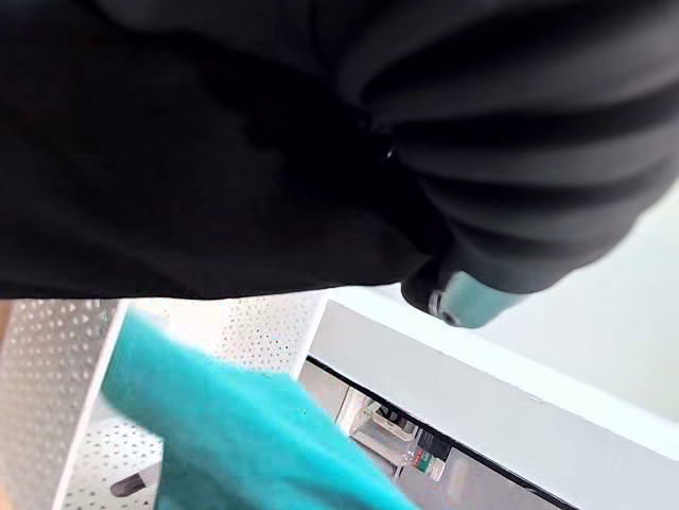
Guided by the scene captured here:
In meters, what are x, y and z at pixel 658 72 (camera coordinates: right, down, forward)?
(0.038, -0.023, 0.038)

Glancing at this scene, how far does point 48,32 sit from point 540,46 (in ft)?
0.226

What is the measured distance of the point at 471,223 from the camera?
6.1cm

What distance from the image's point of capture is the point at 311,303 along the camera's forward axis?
374 millimetres

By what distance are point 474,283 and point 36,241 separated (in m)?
0.097

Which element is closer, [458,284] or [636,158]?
[636,158]

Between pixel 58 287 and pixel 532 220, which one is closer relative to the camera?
pixel 532 220

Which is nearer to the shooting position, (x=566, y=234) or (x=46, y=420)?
(x=566, y=234)

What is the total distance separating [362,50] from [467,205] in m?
0.031

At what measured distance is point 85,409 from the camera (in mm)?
177

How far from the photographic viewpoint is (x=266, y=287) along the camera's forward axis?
0.297ft

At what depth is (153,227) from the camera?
0.070 metres

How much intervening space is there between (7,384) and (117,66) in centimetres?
27.1

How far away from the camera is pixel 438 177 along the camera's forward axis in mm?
61

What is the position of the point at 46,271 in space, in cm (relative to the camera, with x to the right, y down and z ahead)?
(-7.2, 0.1, 7.6)

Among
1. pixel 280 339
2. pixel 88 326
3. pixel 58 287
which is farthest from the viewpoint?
pixel 280 339

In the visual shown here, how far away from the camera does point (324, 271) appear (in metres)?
0.086

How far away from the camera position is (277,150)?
68 mm

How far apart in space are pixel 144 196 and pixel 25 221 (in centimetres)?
2.4

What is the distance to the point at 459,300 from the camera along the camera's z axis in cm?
8.0

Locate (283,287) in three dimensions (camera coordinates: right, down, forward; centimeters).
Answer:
(-1.9, 0.6, 9.2)

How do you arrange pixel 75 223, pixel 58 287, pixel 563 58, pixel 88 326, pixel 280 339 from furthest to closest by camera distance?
pixel 280 339 > pixel 88 326 > pixel 58 287 > pixel 75 223 > pixel 563 58

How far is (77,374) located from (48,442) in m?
0.051
